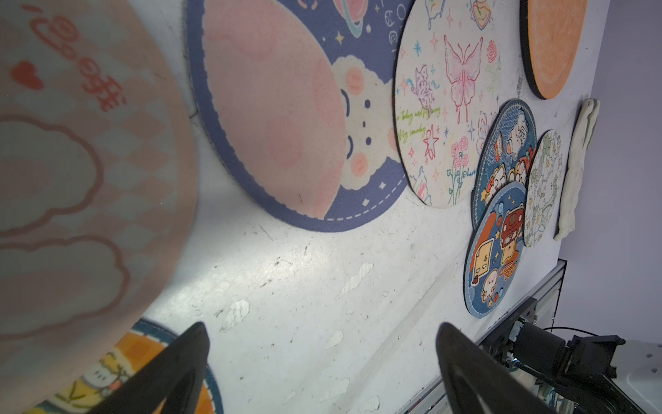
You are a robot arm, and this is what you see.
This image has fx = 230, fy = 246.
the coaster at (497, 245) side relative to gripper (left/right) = Right
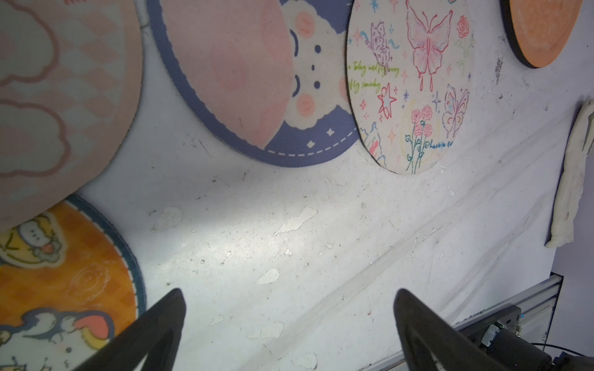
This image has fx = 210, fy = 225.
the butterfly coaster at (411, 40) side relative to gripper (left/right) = Right
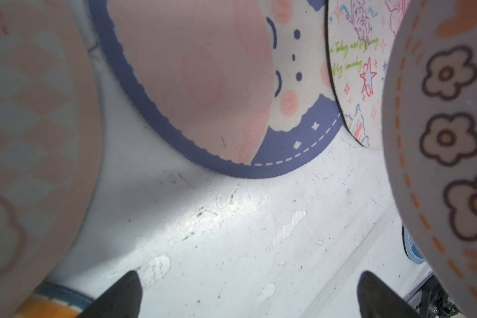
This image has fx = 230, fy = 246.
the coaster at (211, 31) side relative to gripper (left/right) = Left
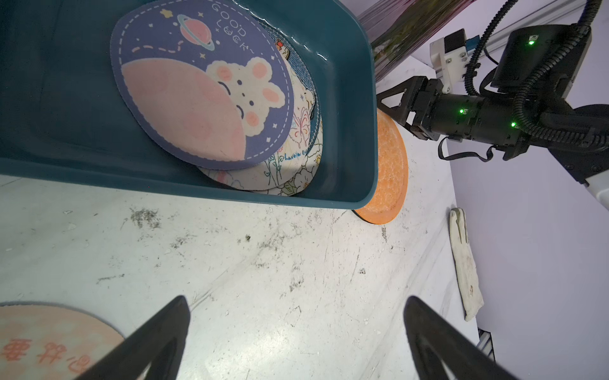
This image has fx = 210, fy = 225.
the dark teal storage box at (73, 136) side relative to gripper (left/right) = Left
